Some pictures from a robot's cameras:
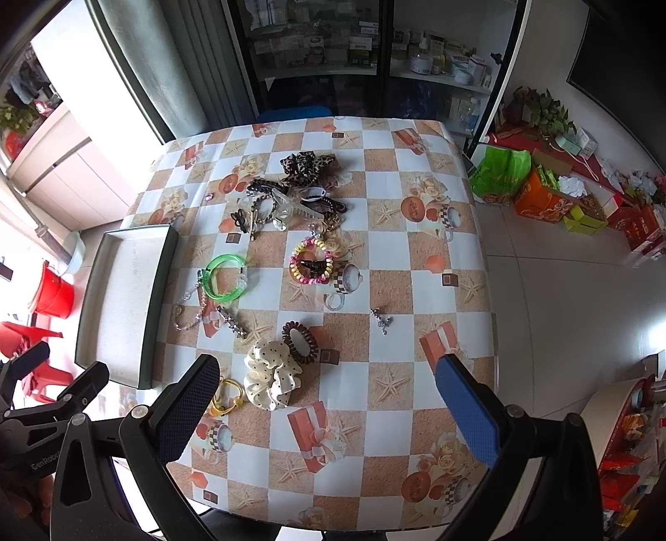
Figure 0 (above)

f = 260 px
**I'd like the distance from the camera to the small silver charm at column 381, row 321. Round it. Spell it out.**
Thirty-five centimetres.

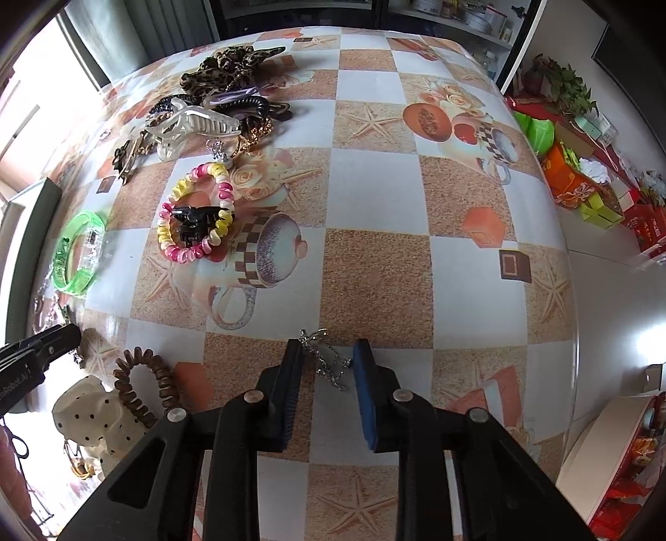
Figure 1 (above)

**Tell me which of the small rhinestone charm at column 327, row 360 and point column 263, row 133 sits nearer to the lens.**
The small rhinestone charm at column 327, row 360.

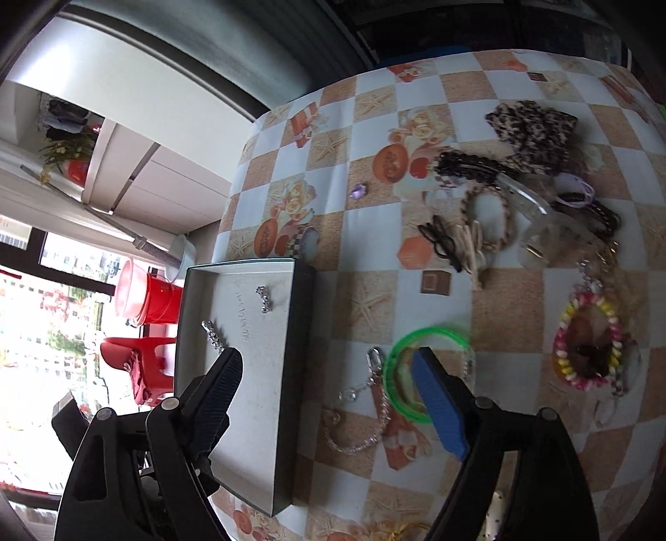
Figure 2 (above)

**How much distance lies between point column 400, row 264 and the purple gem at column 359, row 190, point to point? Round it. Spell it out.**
Ten centimetres.

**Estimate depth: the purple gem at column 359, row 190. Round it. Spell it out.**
Twenty-six centimetres.

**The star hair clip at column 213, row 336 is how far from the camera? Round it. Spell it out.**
Thirty-two centimetres.

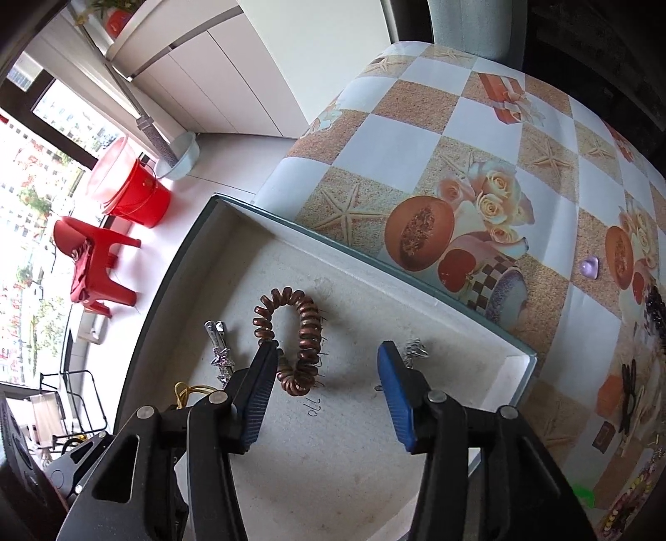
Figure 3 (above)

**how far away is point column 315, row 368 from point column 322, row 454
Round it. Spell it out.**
Six centimetres.

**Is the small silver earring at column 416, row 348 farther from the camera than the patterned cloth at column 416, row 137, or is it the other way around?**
The patterned cloth.

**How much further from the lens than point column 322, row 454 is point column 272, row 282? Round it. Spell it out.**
Four centimetres.

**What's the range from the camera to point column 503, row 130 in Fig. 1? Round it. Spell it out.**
Sixteen centimetres.

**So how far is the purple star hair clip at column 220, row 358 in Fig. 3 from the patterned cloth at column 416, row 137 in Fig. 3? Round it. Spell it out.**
Twenty-one centimetres.

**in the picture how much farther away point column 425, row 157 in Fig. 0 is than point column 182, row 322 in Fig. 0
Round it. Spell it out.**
Seven centimetres.

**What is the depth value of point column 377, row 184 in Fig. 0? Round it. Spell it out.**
Forty-three centimetres.

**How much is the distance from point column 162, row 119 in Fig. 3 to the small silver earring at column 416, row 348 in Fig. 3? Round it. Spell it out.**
One hundred sixty centimetres.

